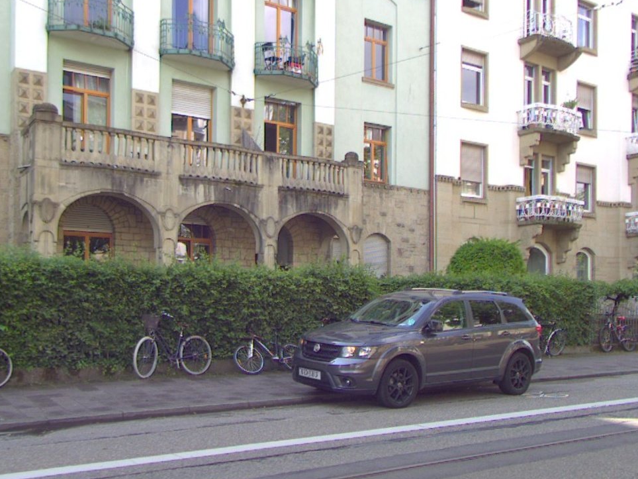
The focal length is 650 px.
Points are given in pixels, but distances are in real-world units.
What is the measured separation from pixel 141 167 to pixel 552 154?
19534mm

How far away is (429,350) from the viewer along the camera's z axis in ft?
33.6

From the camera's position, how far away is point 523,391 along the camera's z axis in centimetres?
1122

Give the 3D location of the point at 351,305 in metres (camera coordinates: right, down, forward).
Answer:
(0.54, 1.10, 11.53)

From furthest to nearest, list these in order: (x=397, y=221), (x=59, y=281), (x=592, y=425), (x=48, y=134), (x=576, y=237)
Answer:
1. (x=576, y=237)
2. (x=397, y=221)
3. (x=48, y=134)
4. (x=59, y=281)
5. (x=592, y=425)

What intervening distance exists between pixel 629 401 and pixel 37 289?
9.38 metres

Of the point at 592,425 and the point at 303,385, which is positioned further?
the point at 303,385

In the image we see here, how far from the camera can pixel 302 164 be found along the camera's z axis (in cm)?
2102

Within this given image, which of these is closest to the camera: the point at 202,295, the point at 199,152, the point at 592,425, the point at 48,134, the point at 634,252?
the point at 592,425

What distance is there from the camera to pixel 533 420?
840cm

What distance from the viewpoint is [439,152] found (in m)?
25.2

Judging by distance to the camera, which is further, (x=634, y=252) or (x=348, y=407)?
(x=634, y=252)

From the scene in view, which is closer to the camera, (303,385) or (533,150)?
(303,385)

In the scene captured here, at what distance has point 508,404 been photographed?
9821 mm

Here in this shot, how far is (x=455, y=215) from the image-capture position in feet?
85.5

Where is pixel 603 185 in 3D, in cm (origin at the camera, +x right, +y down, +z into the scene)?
(1282, -231, 3244)

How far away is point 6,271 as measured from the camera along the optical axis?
9.96 metres

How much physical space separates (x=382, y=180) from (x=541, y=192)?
7273 mm

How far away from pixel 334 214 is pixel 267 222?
243 centimetres

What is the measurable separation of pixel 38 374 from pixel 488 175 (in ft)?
69.2

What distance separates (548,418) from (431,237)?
16321 millimetres

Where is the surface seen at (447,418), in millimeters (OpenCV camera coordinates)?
(1569, 2150, 8331)

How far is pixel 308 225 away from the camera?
68.6 ft
